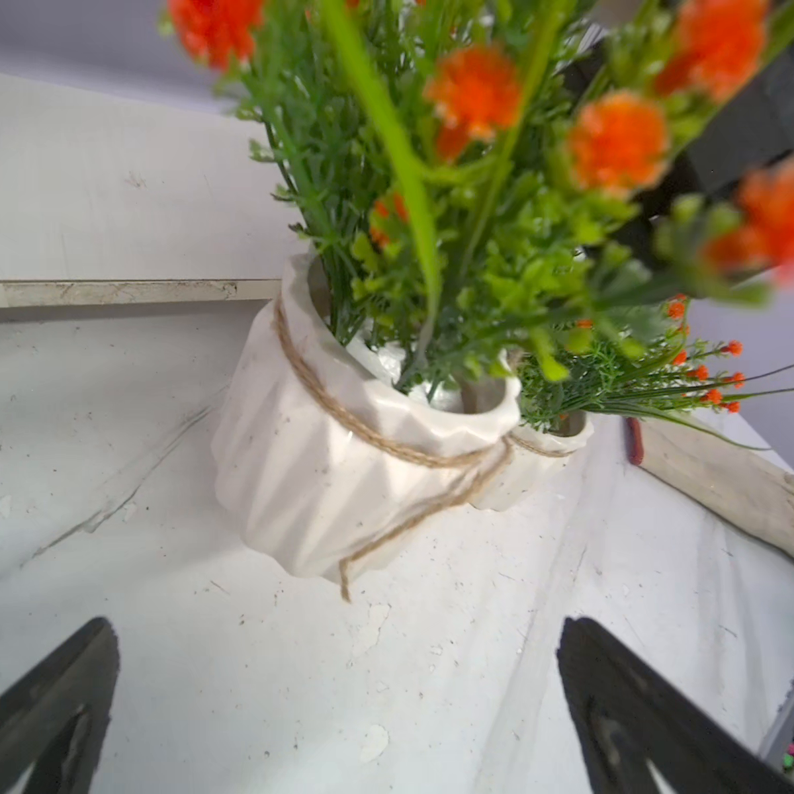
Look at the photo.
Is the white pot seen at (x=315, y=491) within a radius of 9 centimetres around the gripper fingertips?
Yes
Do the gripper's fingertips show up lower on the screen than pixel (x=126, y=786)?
No
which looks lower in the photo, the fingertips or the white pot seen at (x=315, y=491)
The fingertips
